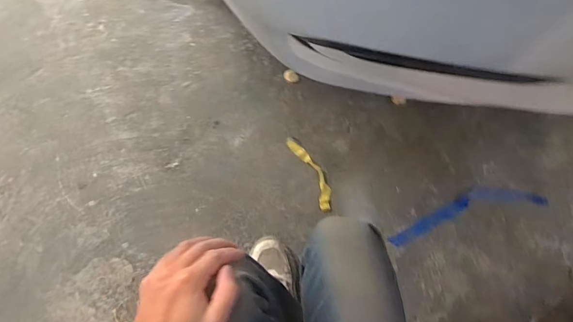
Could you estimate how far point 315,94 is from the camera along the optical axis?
33.29 inches

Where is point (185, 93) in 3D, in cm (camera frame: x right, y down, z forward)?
(-23.4, -15.8, 84.7)

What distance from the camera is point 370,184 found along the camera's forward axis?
823 millimetres

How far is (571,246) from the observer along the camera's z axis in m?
0.80

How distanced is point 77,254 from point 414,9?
0.82 meters

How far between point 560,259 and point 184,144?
881 mm

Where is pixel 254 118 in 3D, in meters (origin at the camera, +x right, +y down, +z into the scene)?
(-0.074, -0.098, 0.841)

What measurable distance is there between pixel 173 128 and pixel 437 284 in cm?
69.1

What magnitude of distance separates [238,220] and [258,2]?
0.47 metres

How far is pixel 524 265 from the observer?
0.81 meters

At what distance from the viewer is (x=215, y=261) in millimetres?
379

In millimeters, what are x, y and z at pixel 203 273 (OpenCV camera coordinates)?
(-80, 109, 361)

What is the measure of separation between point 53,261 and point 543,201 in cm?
109.1

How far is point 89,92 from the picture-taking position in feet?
2.80

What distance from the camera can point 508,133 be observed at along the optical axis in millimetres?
809

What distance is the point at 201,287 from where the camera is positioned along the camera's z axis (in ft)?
1.17

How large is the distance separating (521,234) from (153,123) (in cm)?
87.5

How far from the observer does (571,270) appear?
2.607ft
